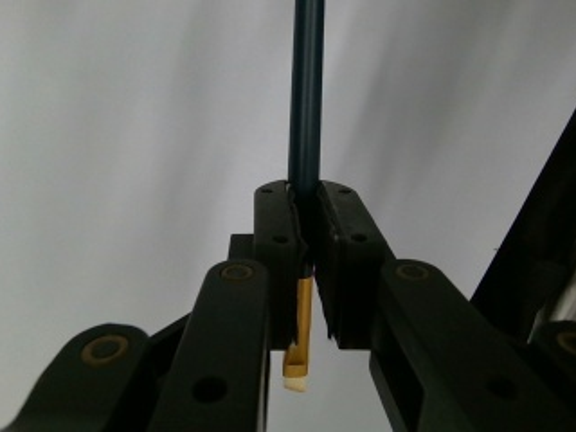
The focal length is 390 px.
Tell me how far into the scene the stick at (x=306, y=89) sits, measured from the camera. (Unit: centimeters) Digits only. 9.3
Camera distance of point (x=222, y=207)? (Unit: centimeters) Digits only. 18.8
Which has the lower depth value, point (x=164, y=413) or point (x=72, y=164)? point (x=164, y=413)
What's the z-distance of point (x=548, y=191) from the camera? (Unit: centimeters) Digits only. 26.5
